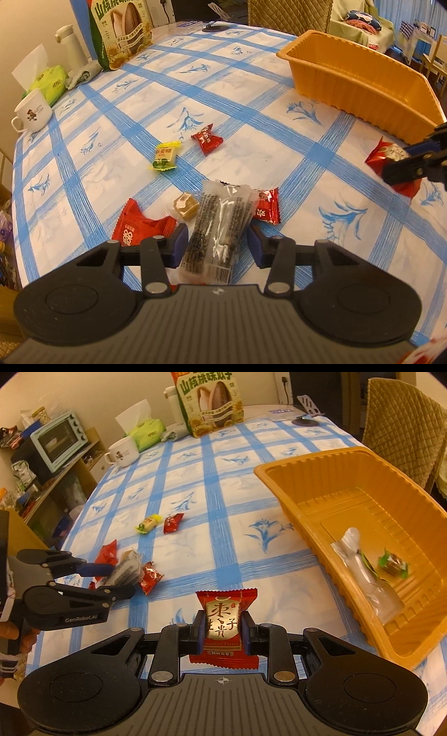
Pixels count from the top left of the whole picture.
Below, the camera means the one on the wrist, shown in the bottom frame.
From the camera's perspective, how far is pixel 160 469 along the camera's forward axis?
0.467m

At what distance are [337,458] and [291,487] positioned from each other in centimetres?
9.4

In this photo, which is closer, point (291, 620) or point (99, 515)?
point (291, 620)

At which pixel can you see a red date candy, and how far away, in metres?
[223, 624], 0.129 metres

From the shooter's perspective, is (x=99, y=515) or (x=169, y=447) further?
(x=169, y=447)

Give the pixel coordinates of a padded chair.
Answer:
(402,428)

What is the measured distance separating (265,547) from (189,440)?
49.6cm

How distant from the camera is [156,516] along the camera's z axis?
334 mm

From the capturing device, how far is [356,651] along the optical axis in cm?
6.3

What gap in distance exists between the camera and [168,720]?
3.9 centimetres

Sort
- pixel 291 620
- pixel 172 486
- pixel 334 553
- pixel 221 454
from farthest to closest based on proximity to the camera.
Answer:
pixel 221 454
pixel 172 486
pixel 291 620
pixel 334 553

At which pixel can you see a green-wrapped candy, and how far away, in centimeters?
[394, 563], 17.8 centimeters

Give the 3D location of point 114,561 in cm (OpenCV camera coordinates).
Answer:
(-16.1, -0.7, 28.2)

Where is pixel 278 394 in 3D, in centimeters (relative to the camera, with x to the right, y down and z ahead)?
(34.6, -105.0, 93.7)

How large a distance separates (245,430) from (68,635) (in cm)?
64.5

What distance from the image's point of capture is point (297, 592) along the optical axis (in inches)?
8.24

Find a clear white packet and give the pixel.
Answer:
[363, 573]

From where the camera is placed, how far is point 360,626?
17.0 cm

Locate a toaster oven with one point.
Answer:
(58, 442)

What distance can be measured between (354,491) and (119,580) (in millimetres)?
375

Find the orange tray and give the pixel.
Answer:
(307,517)

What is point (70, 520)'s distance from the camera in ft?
3.169

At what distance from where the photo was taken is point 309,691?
48 millimetres
